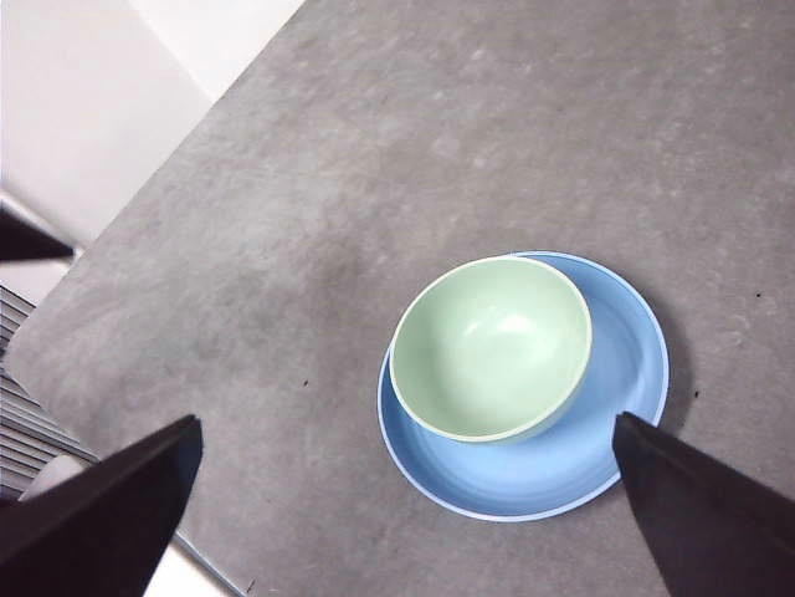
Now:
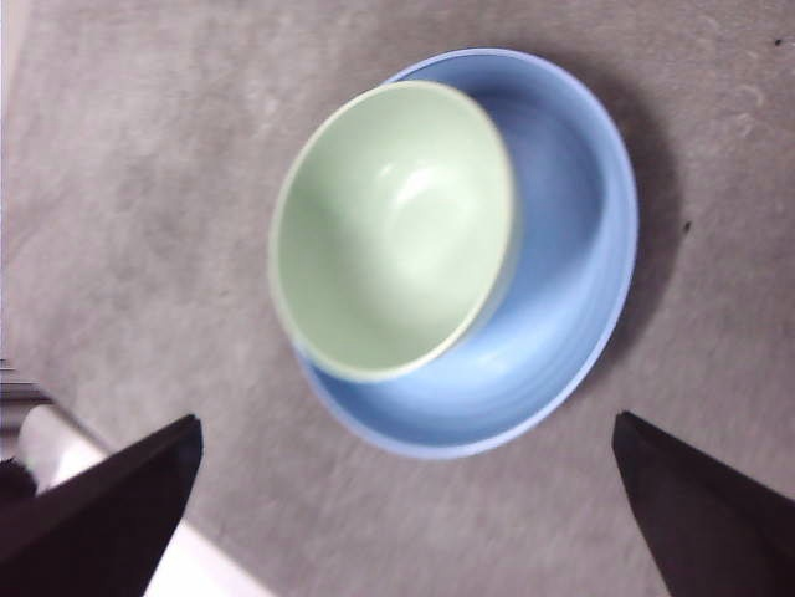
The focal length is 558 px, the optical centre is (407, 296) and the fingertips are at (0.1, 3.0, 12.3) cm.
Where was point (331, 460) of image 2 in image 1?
[380, 532]
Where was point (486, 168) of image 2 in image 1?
[565, 327]
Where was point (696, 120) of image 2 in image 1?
[704, 329]
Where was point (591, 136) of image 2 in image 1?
[635, 321]
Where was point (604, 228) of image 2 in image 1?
[640, 381]
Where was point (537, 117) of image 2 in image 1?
[596, 306]
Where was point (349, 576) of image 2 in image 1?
out of view
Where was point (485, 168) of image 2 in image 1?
[564, 327]
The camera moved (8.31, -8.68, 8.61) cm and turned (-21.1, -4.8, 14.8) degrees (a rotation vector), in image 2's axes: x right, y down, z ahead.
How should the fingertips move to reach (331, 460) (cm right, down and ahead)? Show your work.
In image 1: (380, 532)
Lens distortion: small
Corrected for the turn = (380, 532) rotated by (21.1, 4.8, -14.8) degrees = (458, 309)
Parallax in y = 309 - 460 = -151 px
Pixels from centre = 309 - 296 = 13 px
Depth = (focal length * move down - pixels from centre * move ahead) / parallax = (558 * (-8.68) - 13 * 8.61) / (-151) = (-4843.44 - 111.93) / (-151) = -4955.37 / (-151) = 32.8 cm
Right of the camera = (x - centre x) * depth / focal length = (331 - 407) * 32.8 / 558 = -4.5 cm
Down from the camera = (y - centre y) * depth / focal length = (460 - 296) * 32.8 / 558 = 9.6 cm
Offset = (right, down, depth) - fingertips = (-4.5, 9.6, 32.8) - (0.1, 3.0, 12.3) = (-4.6, 6.6, 20.5) cm
If I closed now, would that point be between the fingertips? no
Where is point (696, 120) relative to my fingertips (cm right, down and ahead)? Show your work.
In image 1: (704, 329)
Lens distortion: small
Corrected for the turn = (704, 329) rotated by (21.1, 4.8, -14.8) degrees = (763, 19)
Parallax in y = 19 - 120 = -101 px
Pixels from centre = 19 - 296 = -277 px
Depth = (focal length * move down - pixels from centre * move ahead) / parallax = (558 * (-8.68) - (-277) * 8.61) / (-101) = (-4843.44 - (-2384.97)) / (-101) = -2458.47 / (-101) = 24.3 cm
Right of the camera = (x - centre x) * depth / focal length = (696 - 407) * 24.3 / 558 = 12.6 cm
Down from the camera = (y - centre y) * depth / focal length = (120 - 296) * 24.3 / 558 = -7.7 cm
Offset = (right, down, depth) - fingertips = (12.6, -7.7, 24.3) - (0.1, 3.0, 12.3) = (12.5, -10.7, 12.0) cm
If I closed now, would that point be between the fingertips? no
